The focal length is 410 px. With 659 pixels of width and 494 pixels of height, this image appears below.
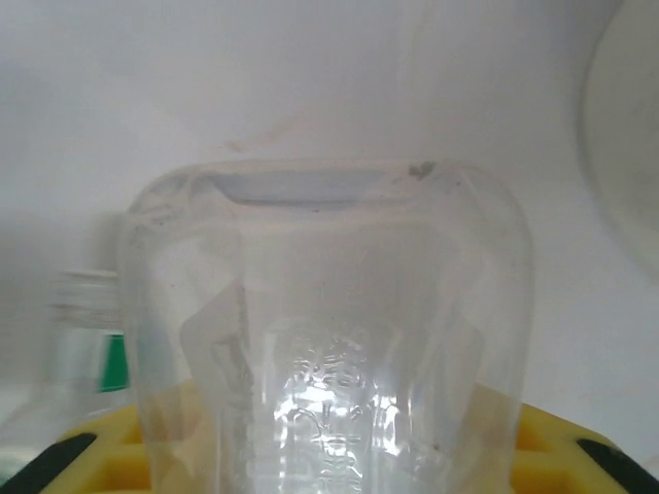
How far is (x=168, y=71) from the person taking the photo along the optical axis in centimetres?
24.6

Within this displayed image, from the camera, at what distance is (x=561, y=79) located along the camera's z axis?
0.215 meters

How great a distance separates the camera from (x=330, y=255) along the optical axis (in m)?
0.220

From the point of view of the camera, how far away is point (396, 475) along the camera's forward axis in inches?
8.15

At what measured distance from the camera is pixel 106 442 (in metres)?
0.061

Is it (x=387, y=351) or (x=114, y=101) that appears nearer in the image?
(x=387, y=351)

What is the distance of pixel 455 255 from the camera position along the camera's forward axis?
0.212m

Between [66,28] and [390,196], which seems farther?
[66,28]

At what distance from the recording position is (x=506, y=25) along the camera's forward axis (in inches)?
8.73

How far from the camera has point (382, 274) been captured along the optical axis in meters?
0.215

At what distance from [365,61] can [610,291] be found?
0.588 feet

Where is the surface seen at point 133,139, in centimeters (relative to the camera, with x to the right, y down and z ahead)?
(-11.8, -6.5, 24.5)

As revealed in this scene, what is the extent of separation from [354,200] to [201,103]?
0.362 feet

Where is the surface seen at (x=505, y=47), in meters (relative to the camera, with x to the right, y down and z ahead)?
(0.098, -0.110, 0.221)

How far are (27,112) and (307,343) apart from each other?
9.07 inches

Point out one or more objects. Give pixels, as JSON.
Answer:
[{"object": "clear bottle", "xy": [330, 329]}]

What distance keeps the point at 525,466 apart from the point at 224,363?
0.190 m
